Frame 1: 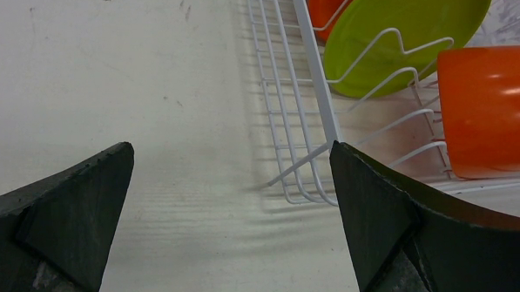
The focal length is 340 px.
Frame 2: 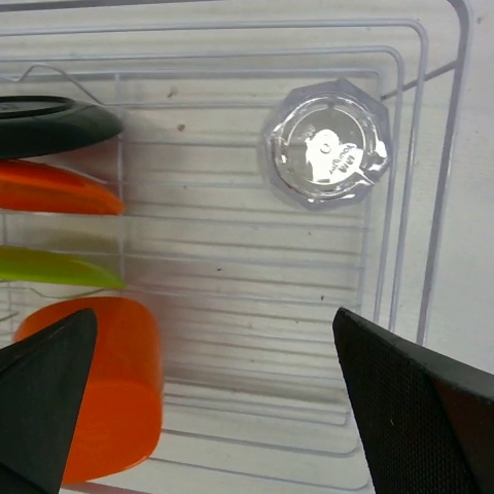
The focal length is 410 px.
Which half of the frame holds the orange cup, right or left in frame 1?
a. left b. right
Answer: b.
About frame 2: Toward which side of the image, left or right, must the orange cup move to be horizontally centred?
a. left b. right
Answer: b.
